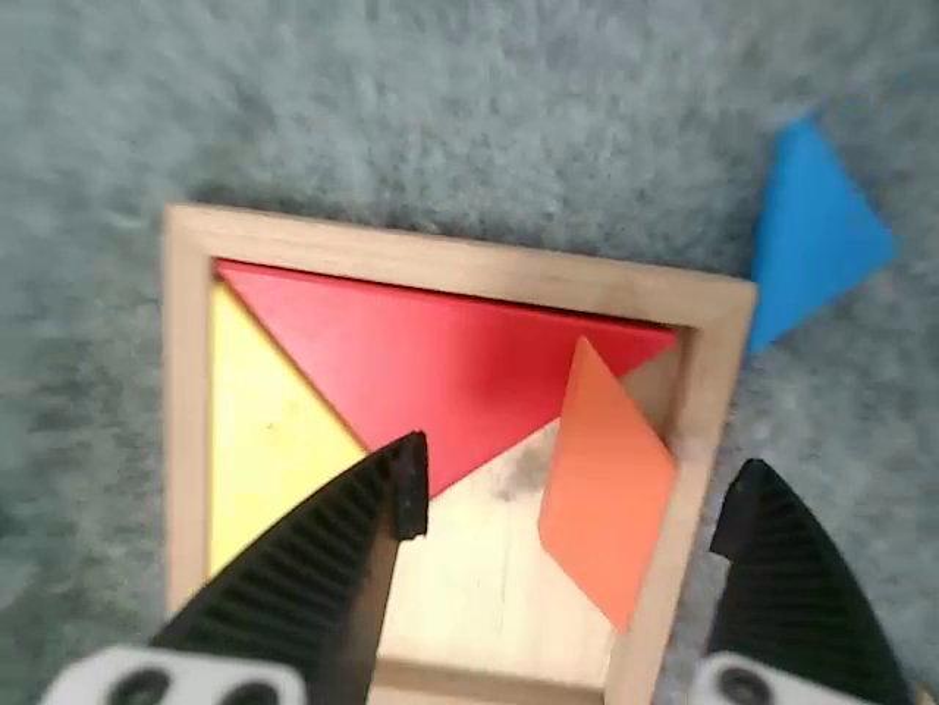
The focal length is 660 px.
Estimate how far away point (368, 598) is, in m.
0.095
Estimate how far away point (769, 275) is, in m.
0.132
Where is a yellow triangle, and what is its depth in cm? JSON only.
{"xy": [264, 434], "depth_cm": 14.9}
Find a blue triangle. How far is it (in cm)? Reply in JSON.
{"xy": [813, 243], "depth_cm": 13.0}
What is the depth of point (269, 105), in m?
0.139
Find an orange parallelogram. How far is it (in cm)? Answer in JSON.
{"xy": [603, 483], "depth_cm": 14.3}
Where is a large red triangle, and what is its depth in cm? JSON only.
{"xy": [424, 354], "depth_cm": 14.0}
